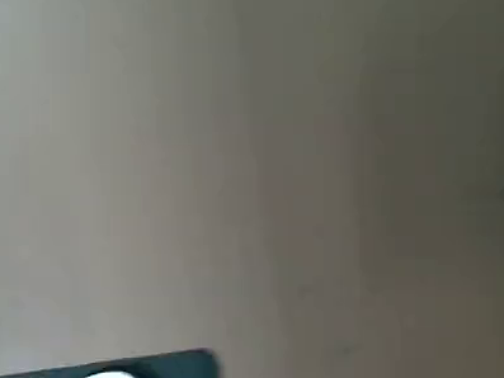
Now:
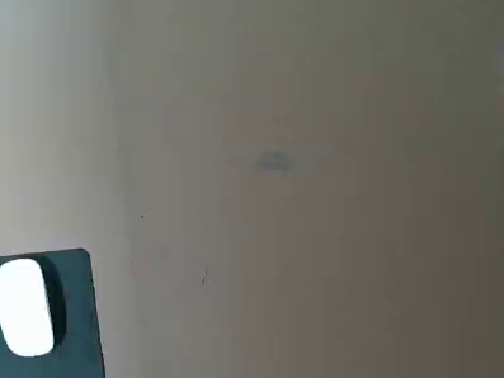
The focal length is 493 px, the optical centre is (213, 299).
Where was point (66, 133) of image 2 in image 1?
[172, 160]
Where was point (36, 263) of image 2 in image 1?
[132, 377]
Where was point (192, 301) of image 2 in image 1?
out of view
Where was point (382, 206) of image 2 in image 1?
out of view
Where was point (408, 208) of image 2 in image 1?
out of view
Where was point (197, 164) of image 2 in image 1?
[400, 199]
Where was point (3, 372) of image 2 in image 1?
out of view
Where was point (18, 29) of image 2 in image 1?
out of view
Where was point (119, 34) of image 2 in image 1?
out of view
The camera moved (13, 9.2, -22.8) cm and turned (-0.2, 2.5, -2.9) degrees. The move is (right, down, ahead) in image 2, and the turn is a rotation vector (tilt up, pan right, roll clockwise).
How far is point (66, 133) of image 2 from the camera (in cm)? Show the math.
Match in image 1: (172, 160)
Lens distortion: small
Without the rotation = (172, 160) rotated by (0.2, -2.5, 2.9) degrees = (157, 155)
Parallax in x = 157 - 66 = 91 px
Pixels from centre = 157 - 213 = -56 px
Depth = (focal length · move right - pixels from centre · move ahead) / parallax = (493 · 13 - (-56) · (-22.8)) / 91 = (6409 - 1276.8) / 91 = 5132.2 / 91 = 56.4 cm
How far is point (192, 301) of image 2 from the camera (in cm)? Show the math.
Match in image 1: out of view, so can't triangulate
Depth ≈ 57.0 cm
